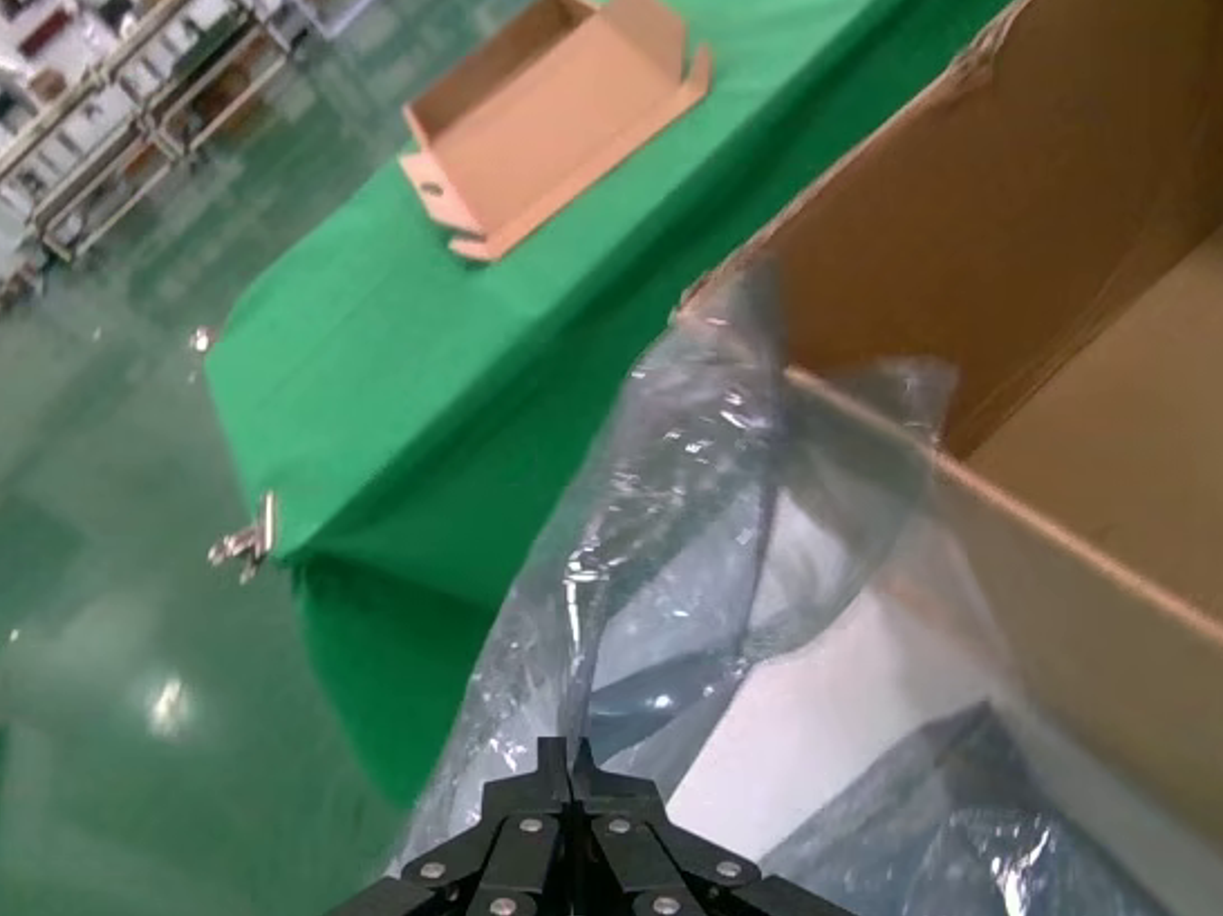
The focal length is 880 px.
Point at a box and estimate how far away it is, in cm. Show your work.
Position in the image: (579, 79)
Endpoints: (422, 203), (669, 9)
Size in pixels = sqrt((669 - 422)^2 + (203 - 9)^2) = 314 px
Physical size: about 29.5 cm
Depth = focal length * physical size / size in pixels = 880 * 29.5 / 314 = 82.7 cm
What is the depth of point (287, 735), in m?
1.815
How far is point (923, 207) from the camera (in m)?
0.309
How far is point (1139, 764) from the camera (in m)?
0.263
